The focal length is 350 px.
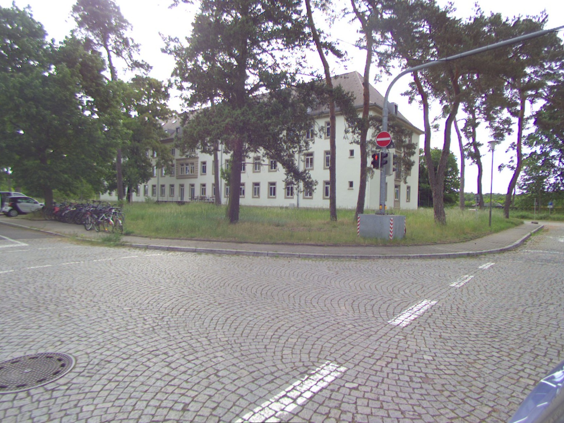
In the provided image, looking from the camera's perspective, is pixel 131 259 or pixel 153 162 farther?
pixel 153 162

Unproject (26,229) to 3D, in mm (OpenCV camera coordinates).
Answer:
(-12313, 845, 16496)

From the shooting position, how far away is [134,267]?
7657 mm

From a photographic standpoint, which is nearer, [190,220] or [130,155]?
[190,220]

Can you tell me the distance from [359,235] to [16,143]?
2057 centimetres

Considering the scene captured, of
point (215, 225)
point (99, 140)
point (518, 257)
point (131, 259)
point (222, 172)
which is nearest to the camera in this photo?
point (131, 259)

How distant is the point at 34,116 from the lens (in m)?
19.3

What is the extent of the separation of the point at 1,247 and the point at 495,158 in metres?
25.1

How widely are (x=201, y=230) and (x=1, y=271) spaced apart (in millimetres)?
7567

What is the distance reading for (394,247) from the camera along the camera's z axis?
12.3 meters

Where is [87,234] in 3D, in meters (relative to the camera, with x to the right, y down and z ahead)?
(-8.13, 0.92, 14.40)

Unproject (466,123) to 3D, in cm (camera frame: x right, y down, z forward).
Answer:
(1599, -734, 3082)

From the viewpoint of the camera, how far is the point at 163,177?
63.6 meters

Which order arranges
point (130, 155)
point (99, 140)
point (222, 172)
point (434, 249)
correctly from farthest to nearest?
point (130, 155) → point (222, 172) → point (99, 140) → point (434, 249)

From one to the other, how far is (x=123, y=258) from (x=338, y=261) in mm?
5565

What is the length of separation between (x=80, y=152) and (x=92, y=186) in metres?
21.5

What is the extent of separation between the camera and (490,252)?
12.6m

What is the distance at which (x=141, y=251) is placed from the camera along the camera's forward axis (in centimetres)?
1001

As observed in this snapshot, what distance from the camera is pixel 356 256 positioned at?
34.9ft

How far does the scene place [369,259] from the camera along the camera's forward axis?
10192 millimetres

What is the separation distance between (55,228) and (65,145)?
8779 millimetres

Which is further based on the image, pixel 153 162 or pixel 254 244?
pixel 153 162

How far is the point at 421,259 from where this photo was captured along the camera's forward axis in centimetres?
1032
